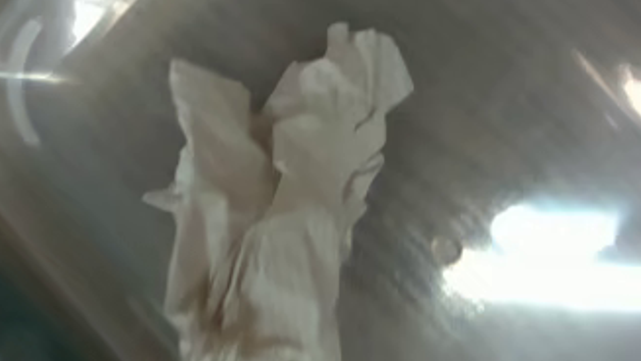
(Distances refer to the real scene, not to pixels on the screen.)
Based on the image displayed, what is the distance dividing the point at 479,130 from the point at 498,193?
19 mm

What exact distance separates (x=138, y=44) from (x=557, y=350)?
15.3 centimetres

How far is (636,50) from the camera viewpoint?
18.8 cm

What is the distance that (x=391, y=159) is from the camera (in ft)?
0.630

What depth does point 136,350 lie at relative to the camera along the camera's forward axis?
19.9 cm

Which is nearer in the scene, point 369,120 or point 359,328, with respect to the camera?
point 369,120

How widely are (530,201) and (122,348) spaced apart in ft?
0.434

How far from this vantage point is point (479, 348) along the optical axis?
0.634 ft

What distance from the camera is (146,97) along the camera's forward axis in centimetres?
19.4

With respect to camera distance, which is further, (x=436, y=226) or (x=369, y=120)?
(x=436, y=226)

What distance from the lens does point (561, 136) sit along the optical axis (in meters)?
0.190

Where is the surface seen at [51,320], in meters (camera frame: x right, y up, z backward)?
(-0.090, -0.047, -0.201)

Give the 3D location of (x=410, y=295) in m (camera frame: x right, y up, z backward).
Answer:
(0.026, -0.034, -0.194)

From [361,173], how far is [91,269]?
0.098 m

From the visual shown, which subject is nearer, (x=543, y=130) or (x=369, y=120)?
(x=369, y=120)

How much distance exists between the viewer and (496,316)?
193 millimetres

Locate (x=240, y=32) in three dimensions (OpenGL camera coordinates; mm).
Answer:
(-25, 44, -192)

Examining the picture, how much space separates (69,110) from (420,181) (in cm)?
11.1

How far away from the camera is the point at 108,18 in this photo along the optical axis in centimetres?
19.3

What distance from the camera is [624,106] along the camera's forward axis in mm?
188

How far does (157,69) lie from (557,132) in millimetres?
116
